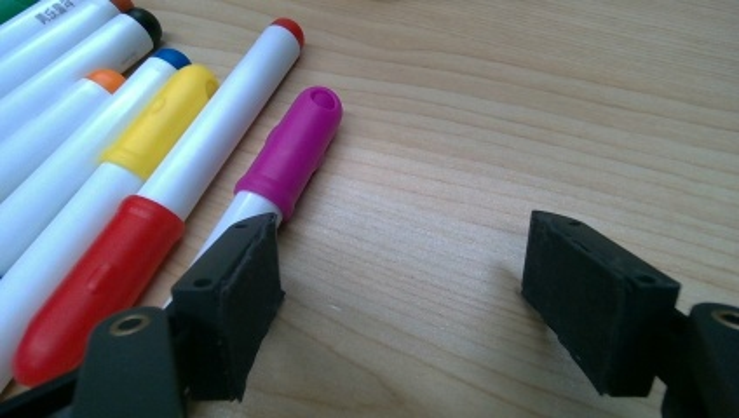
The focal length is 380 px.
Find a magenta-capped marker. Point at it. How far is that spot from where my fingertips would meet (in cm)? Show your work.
Where the fingertips would meet: pixel (398, 231), depth ≈ 11.2 cm
Magenta-capped marker: pixel (297, 148), depth ≈ 11.3 cm
Forward = object depth − fingertip depth = 11.3 − 11.2 = 0.1 cm
Right of the fingertips ≈ -3.0 cm
Down from the fingertips ≈ -2.4 cm
Straight-line distance = √(forward² + right² + down²) = √(0.1² + (-3.0)² + (-2.4)²) = 3.8 cm
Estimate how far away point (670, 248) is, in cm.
11.2
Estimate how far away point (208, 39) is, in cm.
16.1
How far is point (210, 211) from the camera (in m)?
0.119
